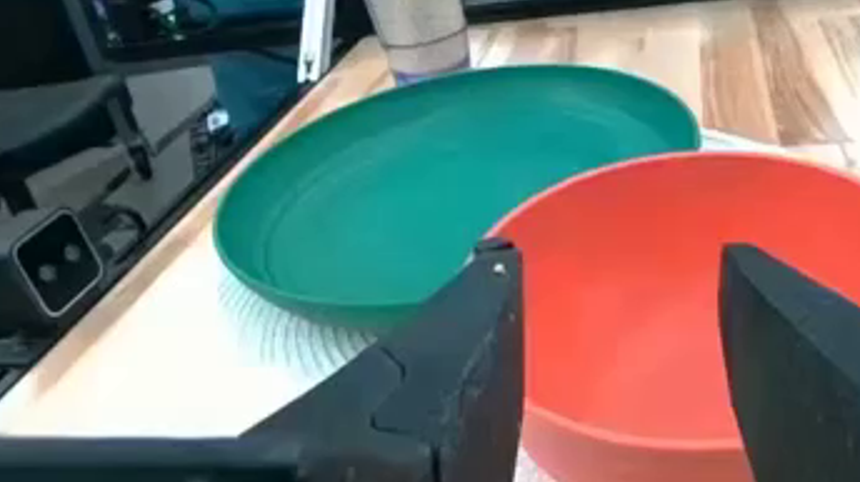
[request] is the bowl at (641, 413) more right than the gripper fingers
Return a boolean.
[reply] true
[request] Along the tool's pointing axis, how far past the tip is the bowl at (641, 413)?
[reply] 14.0 cm
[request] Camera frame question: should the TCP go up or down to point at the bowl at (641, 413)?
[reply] down
